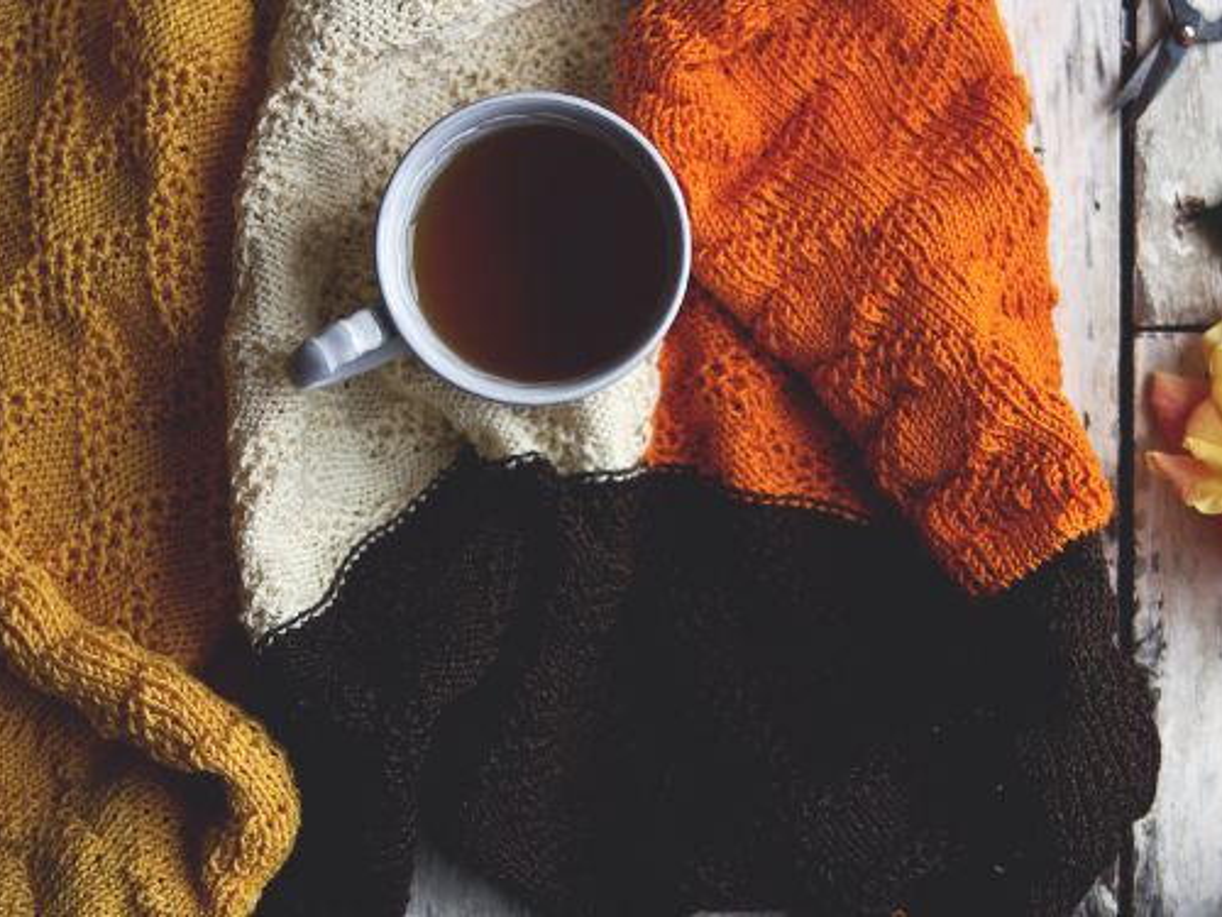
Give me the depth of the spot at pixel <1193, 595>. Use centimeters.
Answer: 77.3 centimetres
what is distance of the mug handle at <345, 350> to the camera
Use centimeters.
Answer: 66.5 centimetres
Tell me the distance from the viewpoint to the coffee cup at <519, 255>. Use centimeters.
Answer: 69.8 centimetres
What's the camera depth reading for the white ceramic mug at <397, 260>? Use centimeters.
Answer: 68.7 centimetres
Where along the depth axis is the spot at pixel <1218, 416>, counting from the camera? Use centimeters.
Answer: 74.9 centimetres
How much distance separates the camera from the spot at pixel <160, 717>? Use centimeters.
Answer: 70.7 centimetres
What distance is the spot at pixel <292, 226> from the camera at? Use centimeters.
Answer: 71.1 centimetres
